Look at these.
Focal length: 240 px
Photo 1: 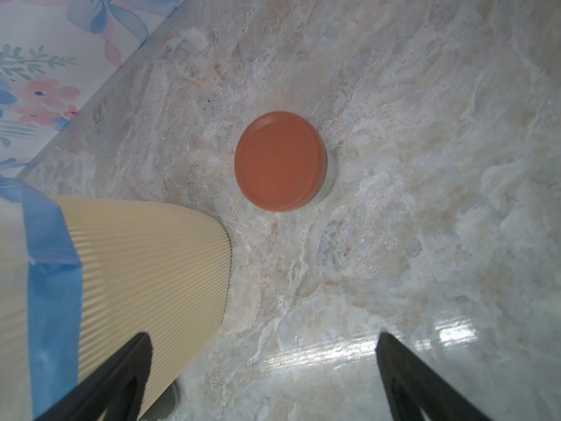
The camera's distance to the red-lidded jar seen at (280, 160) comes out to 0.21 m.
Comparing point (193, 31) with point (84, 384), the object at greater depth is point (193, 31).
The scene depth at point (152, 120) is 0.41 m.
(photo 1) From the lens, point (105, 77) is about 0.45 m away.
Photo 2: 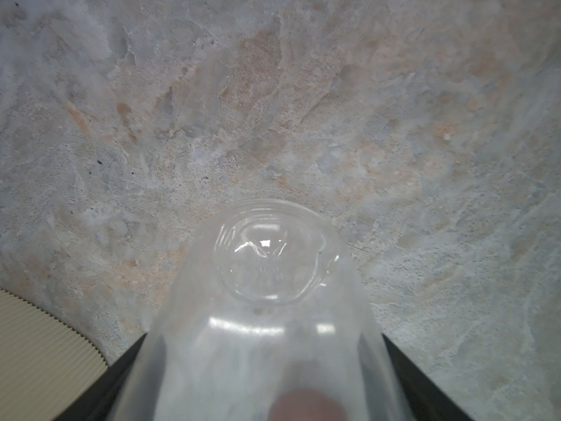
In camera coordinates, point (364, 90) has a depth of 0.17 m.
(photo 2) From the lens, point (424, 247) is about 0.19 m away.
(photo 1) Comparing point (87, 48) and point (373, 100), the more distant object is point (87, 48).
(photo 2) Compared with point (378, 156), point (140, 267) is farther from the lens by 0.03 m.
